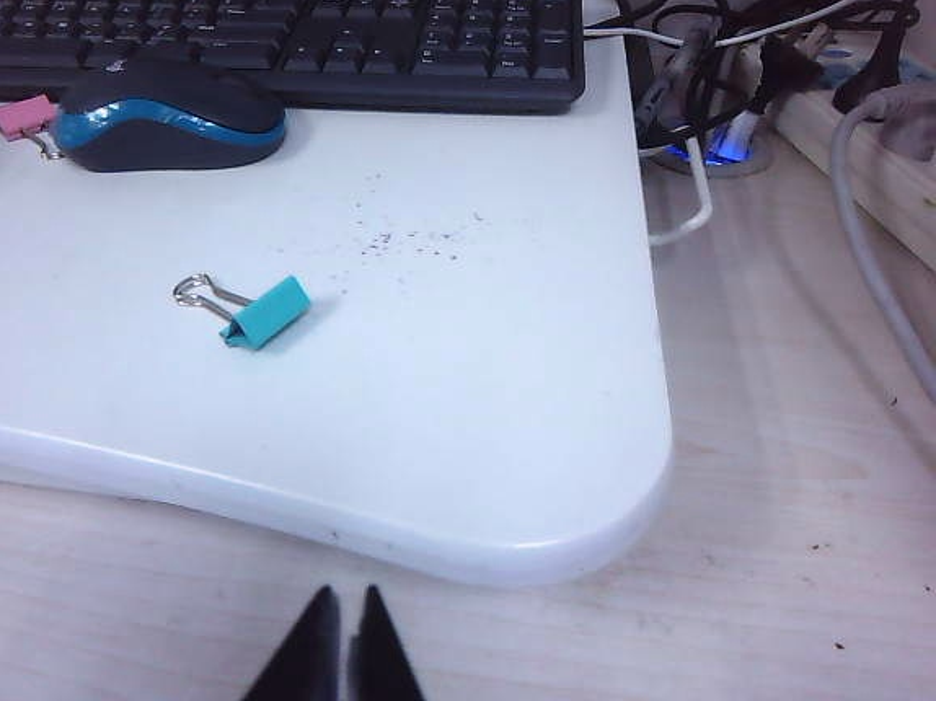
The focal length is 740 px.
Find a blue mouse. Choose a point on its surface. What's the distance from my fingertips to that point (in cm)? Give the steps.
Where the fingertips would meet: pixel (354, 596), depth ≈ 9.6 cm
Blue mouse: pixel (141, 114), depth ≈ 30.4 cm
Forward = object depth - fingertip depth = 30.4 - 9.6 = 20.8 cm
Right of the fingertips ≈ -10.7 cm
Down from the fingertips ≈ -11.6 cm
Straight-line distance = sqrt(forward^2 + right^2 + down^2) = sqrt(20.8^2 + (-10.7)^2 + (-11.6)^2) = 26.1 cm
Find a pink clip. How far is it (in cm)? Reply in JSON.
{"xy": [20, 118], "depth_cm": 35.0}
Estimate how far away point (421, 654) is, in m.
0.216
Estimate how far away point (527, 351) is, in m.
0.231
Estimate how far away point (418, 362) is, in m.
0.228
